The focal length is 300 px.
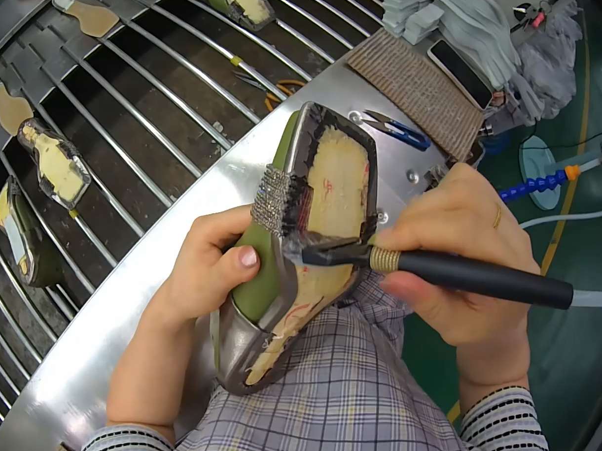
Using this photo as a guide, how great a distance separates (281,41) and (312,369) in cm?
74.6

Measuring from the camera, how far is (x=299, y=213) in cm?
16.0

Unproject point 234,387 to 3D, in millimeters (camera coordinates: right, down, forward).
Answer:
(-52, 134, 219)

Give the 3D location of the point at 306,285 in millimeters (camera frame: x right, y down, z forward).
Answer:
(4, 36, 179)

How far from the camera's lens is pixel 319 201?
0.167 meters

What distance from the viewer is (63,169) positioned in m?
0.348

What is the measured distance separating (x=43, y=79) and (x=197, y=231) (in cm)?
57.0

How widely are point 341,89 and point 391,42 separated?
0.163 meters

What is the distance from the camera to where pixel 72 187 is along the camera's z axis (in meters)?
0.357

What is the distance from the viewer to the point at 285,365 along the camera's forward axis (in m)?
0.268

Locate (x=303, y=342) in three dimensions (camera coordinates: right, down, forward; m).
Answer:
(0.004, 0.118, 0.290)

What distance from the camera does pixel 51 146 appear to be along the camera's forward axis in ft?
1.112

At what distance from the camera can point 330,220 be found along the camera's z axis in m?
0.172

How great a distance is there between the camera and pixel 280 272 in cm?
17.2

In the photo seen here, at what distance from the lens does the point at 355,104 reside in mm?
442
